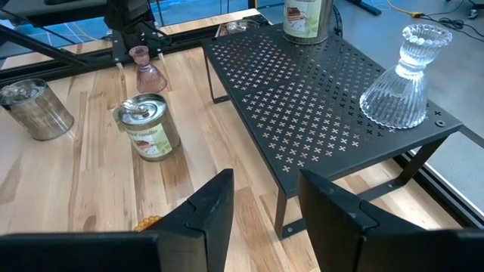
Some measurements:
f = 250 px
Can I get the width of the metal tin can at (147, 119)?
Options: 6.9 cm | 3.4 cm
6.9 cm
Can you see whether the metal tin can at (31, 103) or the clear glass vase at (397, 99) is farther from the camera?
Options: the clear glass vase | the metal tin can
the metal tin can
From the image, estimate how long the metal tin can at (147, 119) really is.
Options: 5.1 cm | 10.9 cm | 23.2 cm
10.9 cm
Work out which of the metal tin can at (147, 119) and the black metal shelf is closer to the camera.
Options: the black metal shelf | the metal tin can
the black metal shelf
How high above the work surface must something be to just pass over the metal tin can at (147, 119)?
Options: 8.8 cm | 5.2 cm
8.8 cm
